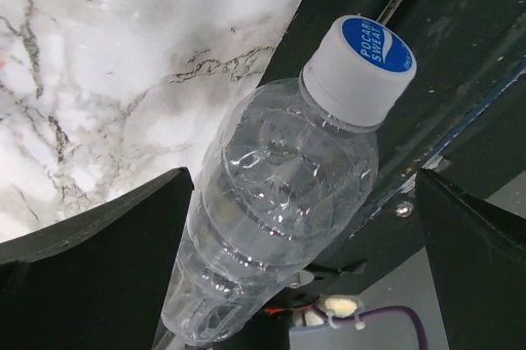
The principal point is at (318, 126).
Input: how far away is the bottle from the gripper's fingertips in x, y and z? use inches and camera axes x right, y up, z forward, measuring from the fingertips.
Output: (-0.1, 0.1, -1.0)
